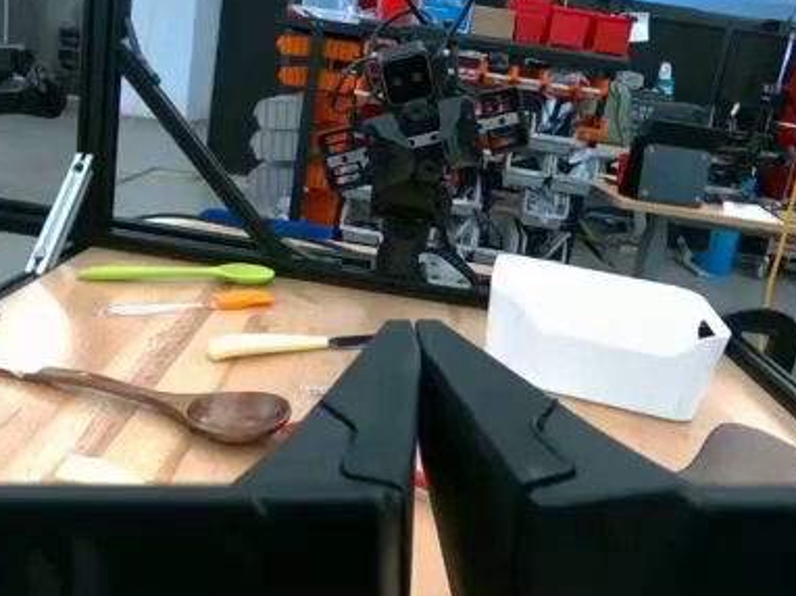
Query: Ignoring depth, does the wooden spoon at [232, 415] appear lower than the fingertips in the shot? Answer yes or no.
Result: Yes
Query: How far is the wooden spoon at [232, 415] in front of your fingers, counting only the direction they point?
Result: About 28.0 cm
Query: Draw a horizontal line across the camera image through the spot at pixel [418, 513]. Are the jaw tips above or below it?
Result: Above
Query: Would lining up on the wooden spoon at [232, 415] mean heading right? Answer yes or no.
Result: No
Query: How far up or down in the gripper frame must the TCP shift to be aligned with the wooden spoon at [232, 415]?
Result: Down 21.6 cm
